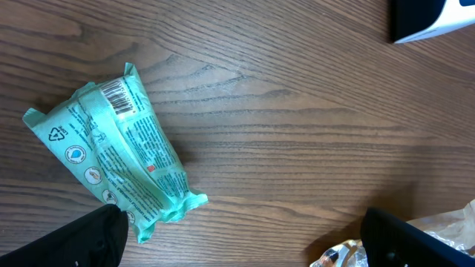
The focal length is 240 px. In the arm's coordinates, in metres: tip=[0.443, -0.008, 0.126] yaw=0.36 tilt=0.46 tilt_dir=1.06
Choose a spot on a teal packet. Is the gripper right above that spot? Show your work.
Teal packet: at (99, 130)
Going straight down, the gripper lands at: (184, 148)
Gap right in the picture ≈ -0.062 m
Gap up in the picture ≈ 0.023 m
Picture right, in the arm's axes = (cos(yaw), sin(yaw)) = (cos(0.36), sin(0.36)) = (0.936, 0.352)
Picture up, in the arm's axes = (-sin(yaw), cos(yaw)) = (-0.352, 0.936)
Move = gap right * picture right + gap up * picture up = -0.062 * (0.936, 0.352) + 0.023 * (-0.352, 0.936) = (-0.066, 0.000) m
Target = tip + move = (0.443, -0.008) + (-0.066, 0.000) = (0.377, -0.008) m
Length of the move = sqrt((-0.066)^2 + 0.000^2) = 0.066 m
Lined up (within 0.02 m)? 0.066 >= 0.02, so no
